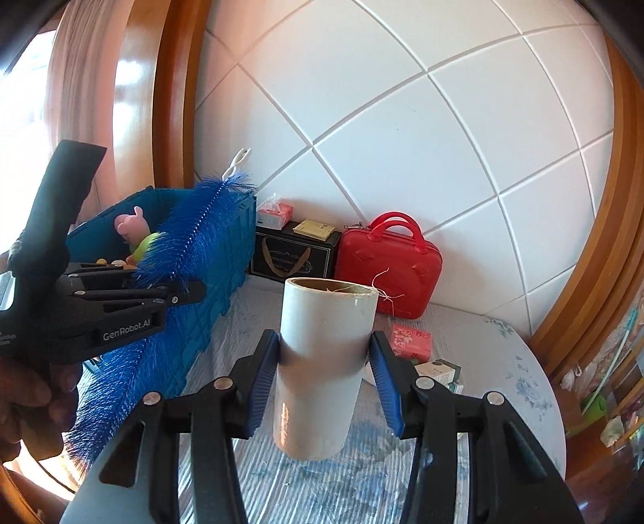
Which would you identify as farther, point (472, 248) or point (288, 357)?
point (472, 248)

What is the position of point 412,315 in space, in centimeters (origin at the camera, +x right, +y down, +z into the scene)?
(27.7, 13.3, 71.9)

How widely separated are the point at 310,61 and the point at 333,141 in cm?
27.7

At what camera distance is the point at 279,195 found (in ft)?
2.622

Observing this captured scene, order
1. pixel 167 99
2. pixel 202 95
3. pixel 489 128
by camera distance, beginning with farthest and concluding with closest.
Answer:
pixel 202 95
pixel 167 99
pixel 489 128

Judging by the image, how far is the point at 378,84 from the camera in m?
0.540

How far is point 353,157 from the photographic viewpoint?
0.677 m

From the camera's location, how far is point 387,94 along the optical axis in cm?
55.0

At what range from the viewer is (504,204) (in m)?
0.607

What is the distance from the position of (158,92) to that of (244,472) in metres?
1.095

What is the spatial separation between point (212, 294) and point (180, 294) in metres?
0.341

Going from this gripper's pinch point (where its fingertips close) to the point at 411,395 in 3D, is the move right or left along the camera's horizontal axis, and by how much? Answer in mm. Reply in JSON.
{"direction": "right", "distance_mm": 29}

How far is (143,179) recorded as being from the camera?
70.8 cm

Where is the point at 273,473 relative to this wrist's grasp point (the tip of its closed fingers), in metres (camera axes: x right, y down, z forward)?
(-0.092, 0.338, 0.214)

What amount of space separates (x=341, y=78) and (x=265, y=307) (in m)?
0.723

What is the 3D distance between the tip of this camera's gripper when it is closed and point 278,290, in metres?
0.678

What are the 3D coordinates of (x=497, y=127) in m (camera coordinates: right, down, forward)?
(0.515, -0.424, 0.496)

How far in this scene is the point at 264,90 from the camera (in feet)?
2.013

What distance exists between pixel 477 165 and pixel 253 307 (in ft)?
2.626

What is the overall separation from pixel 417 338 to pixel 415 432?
618 mm

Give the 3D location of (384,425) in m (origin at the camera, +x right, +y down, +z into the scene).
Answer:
(0.135, 0.334, 0.456)

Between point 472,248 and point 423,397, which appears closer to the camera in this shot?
point 423,397

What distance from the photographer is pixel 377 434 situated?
0.435 metres

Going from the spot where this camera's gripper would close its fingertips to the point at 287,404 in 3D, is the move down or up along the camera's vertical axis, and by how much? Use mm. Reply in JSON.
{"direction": "down", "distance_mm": 26}

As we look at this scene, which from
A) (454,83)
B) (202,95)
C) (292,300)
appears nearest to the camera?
(292,300)

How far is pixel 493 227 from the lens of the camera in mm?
658
